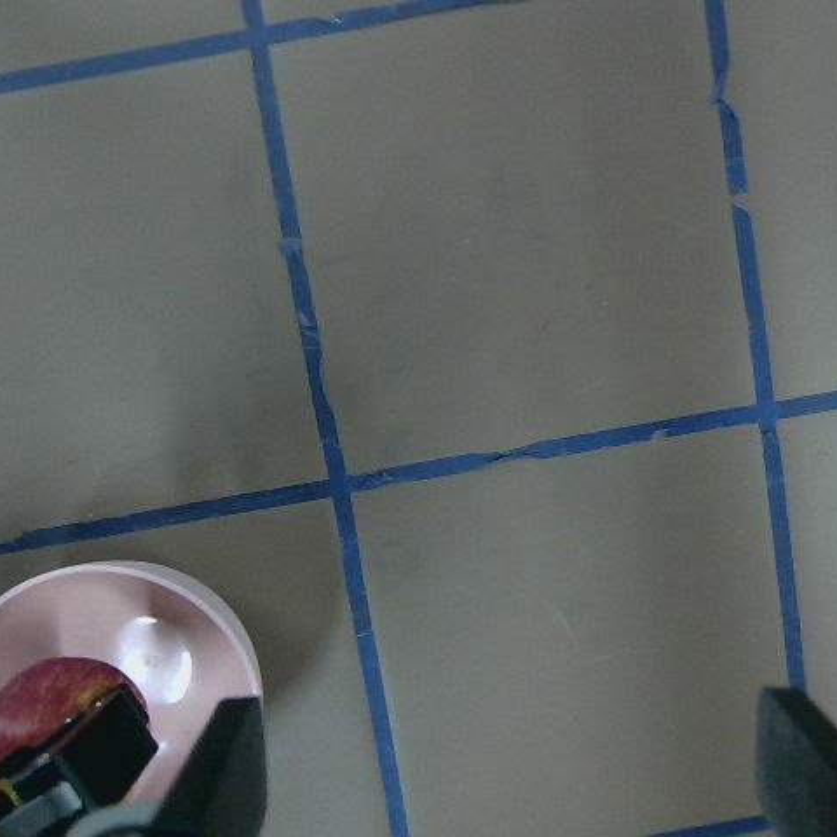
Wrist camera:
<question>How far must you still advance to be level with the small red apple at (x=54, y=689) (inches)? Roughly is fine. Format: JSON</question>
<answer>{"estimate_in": 8}</answer>
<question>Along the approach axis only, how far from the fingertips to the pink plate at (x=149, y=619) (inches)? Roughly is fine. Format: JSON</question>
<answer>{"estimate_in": 11}</answer>
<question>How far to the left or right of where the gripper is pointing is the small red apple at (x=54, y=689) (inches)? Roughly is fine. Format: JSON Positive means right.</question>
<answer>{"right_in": -7}</answer>
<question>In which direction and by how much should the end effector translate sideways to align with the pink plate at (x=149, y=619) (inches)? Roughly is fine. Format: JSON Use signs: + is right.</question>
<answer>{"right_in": -7}</answer>
